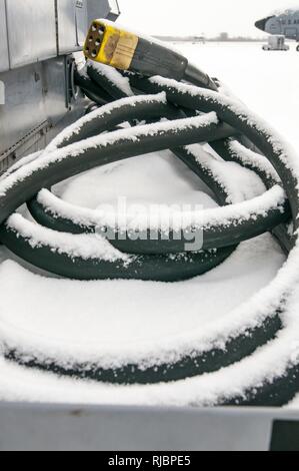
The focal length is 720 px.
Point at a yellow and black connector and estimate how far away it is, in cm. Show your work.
Pixel: (139, 55)
Opposite edges: (87, 36), (216, 86)
Apparent span = sqrt((216 - 87)**2 + (86 - 36)**2) = 138 px
Physical span ~ 27.0 cm
Distance = focal length * physical span / apparent span = 720 * 27.0 / 138 = 140.9 cm
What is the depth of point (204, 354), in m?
0.90
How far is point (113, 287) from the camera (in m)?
1.08
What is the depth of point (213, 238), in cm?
105.7
